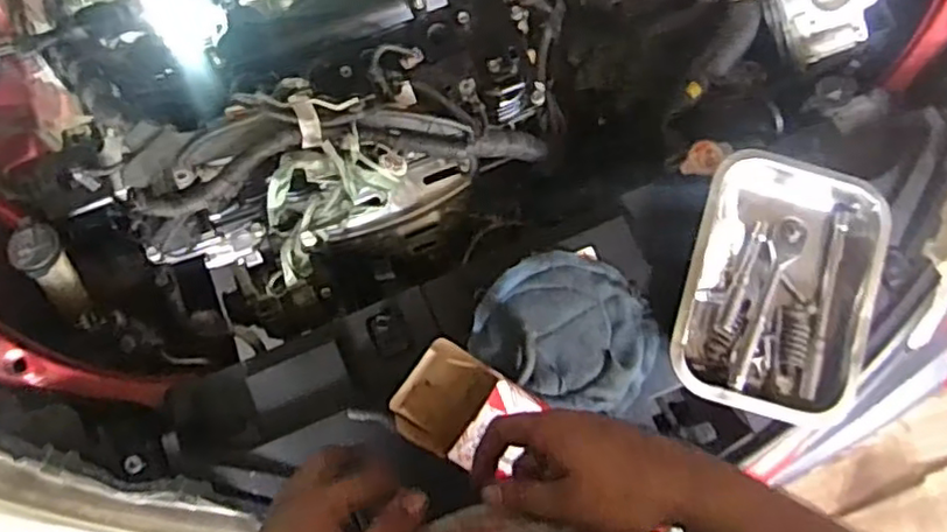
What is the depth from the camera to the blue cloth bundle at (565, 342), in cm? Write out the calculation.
Opposite edges: (487, 289), (642, 391)
Real size across the view ≈ 18.9 cm
Size in the image = √((642 - 487)² + (391 - 289)²) = 186 px
Focal length ≈ 730 px
Depth = focal length × real size / size in the image = 730 × 18.9 / 186 = 74.2 cm
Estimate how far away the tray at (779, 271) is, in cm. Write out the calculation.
Opposite edges: (817, 166), (752, 413)
Real size across the view ≈ 25.9 cm
Size in the image = √((817 - 752)² + (413 - 166)²) = 255 px
Depth = focal length × real size / size in the image = 730 × 25.9 / 255 = 74.1 cm
